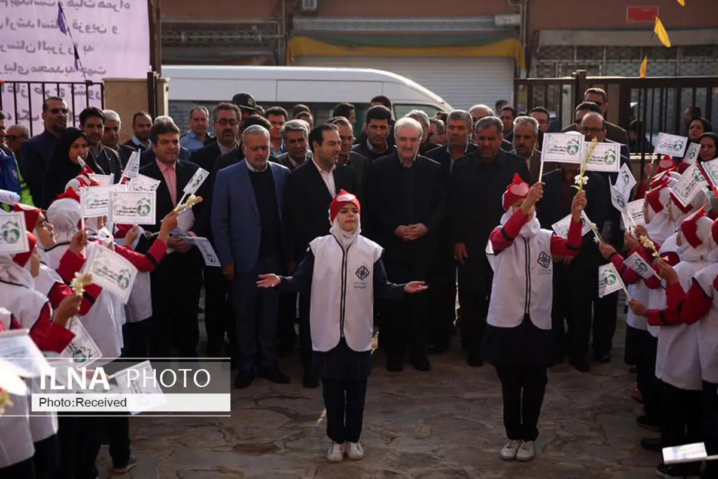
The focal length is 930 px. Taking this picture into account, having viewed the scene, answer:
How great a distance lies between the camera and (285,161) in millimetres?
8148

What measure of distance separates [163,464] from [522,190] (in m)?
2.79

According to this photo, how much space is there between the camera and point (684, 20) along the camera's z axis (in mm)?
23484

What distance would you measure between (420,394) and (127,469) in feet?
7.97

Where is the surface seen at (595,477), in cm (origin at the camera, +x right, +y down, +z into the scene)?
(141, 141, 551)

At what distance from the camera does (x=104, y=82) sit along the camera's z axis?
33.8 ft

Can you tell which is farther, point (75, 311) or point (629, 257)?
point (629, 257)

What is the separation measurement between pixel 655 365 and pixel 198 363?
377 cm

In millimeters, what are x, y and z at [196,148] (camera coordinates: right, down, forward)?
(-1790, -1006, 10219)

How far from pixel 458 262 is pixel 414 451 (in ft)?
7.72

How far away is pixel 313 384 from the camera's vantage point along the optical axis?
729 centimetres

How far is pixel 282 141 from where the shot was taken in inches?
380

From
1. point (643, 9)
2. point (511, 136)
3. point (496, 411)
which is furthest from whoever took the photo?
point (643, 9)

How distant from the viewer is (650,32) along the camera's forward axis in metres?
23.2

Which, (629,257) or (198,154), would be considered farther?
(198,154)

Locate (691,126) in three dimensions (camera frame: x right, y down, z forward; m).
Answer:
(3.51, -1.19, 9.79)

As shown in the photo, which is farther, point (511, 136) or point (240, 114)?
point (511, 136)

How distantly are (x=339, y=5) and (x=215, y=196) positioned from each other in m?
18.0

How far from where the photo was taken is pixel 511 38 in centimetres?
2373

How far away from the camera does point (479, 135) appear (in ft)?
25.4

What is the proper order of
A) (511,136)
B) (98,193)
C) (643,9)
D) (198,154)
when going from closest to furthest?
(98,193) < (198,154) < (511,136) < (643,9)

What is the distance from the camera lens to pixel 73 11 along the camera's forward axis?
1055 cm

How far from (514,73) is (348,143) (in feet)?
53.5
